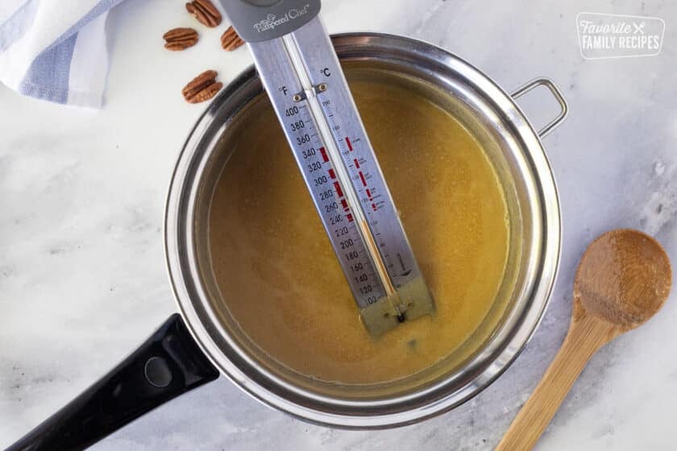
Prompt: What is the depth value of the metal loop handle at pixel (554, 94), in inches? No need to be exact. Say it as you would aloud.
Response: twenty-five inches

Prompt: Camera distance of the surface at (118, 309), in inches? No need to be exact. Say it as you would aloud.
Response: twenty-eight inches

Prompt: how about the pecan half at pixel (202, 87), is it farther than 60 inches from the camera
(Y/N)
Response: N

Prompt: Say the depth of the surface at (205, 230). I need it in inches. No need to be exact. Say it as you would aloud.
Response: twenty-five inches

Prompt: Guess how far the surface at (118, 151) is from the lens. I need it in inches. No need to be exact. Say it as you would aloud.
Response: twenty-eight inches

Prompt: How far do you reckon the metal loop handle at pixel (554, 94) is from the pecan half at pixel (202, 87), in inches? No need to be exact. Say it as you would aloud.
Response: ten inches

